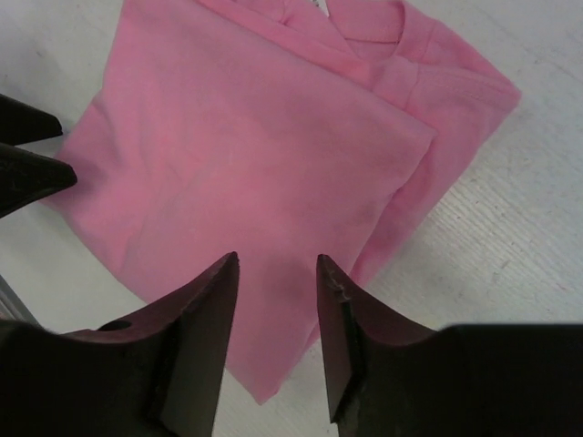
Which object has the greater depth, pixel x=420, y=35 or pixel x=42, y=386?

Of pixel x=420, y=35 and pixel x=42, y=386, the more remote from the camera is pixel x=420, y=35.

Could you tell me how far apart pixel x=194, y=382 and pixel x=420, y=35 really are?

A straight line from pixel x=194, y=382 to pixel x=420, y=35 would be 208 mm long.

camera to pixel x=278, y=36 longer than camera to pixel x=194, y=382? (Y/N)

Y.

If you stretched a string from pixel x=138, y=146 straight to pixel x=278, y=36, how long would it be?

In the real scene, pixel x=138, y=146 and pixel x=278, y=36 are separated by 117 mm, point to point.

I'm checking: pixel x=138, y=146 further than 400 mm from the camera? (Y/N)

N.

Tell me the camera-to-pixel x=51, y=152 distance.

The range from the camera to pixel x=51, y=152 is 288 mm.

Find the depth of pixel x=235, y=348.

Along the camera's viewing axis, pixel x=235, y=348 is 212 mm out.

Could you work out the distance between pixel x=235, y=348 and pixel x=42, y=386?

Pixel x=235, y=348 and pixel x=42, y=386 are 185 mm apart.

